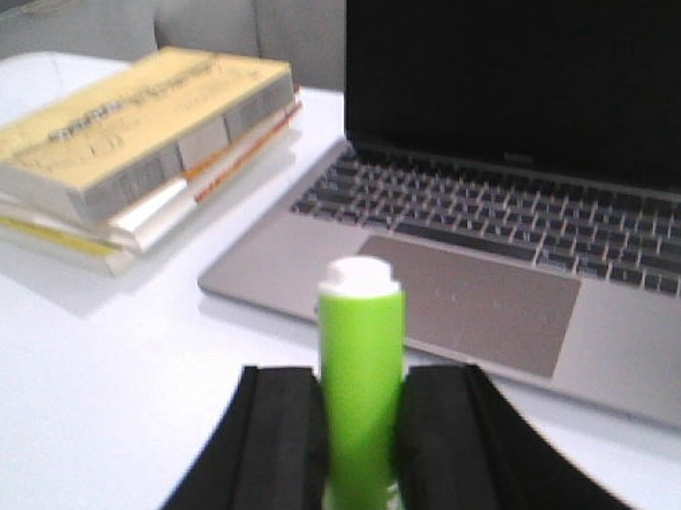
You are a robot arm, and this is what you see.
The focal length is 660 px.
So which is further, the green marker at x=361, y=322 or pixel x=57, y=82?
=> pixel x=57, y=82
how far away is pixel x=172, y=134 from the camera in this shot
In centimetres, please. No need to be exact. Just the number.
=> 45
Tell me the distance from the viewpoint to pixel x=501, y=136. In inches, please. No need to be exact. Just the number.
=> 20
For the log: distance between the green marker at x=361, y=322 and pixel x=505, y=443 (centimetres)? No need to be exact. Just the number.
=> 3
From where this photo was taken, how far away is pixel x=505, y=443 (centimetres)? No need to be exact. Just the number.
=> 9
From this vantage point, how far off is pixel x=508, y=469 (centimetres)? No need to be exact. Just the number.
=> 8
